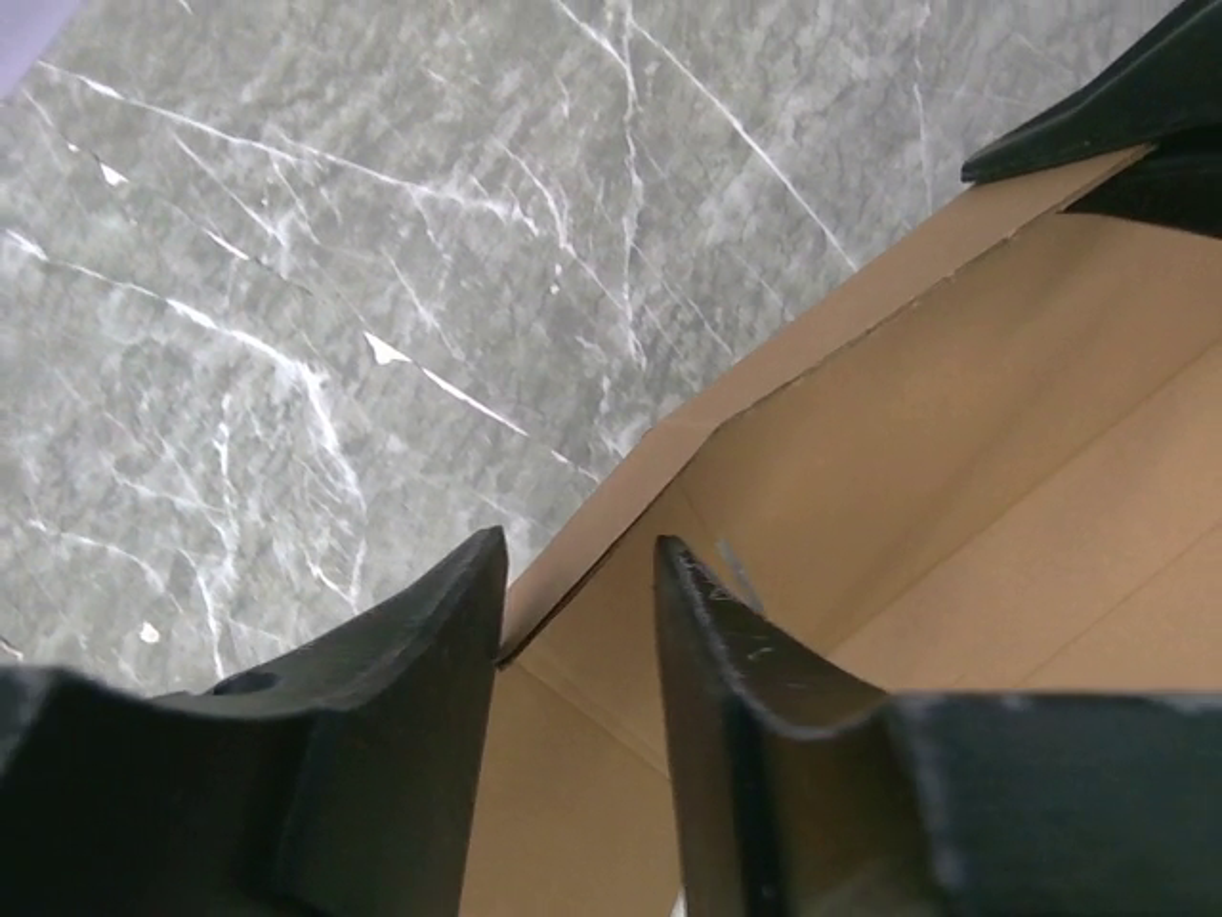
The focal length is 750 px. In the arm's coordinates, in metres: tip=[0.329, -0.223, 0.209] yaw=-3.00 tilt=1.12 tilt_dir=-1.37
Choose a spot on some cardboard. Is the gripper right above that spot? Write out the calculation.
Cardboard: at (957, 478)
Going straight down, the gripper lands at: (643, 602)
Offset right in the picture ≈ 0.123 m
Offset up in the picture ≈ 0.045 m
Picture right, in the arm's axes = (cos(yaw), sin(yaw)) = (cos(-3.00), sin(-3.00)) = (-0.990, -0.141)
Picture up, in the arm's axes = (-sin(yaw), cos(yaw)) = (0.141, -0.990)
Move = offset right × picture right + offset up × picture up = 0.123 × (-0.990, -0.141) + 0.045 × (0.141, -0.990) = (-0.115, -0.062) m
Goal = tip + move = (0.329, -0.223) + (-0.115, -0.062) = (0.214, -0.285) m
Length of the move = √((-0.115)² + (-0.062)²) = 0.131 m
Lined up (within 0.02 m)? 0.131 ≥ 0.02, so no
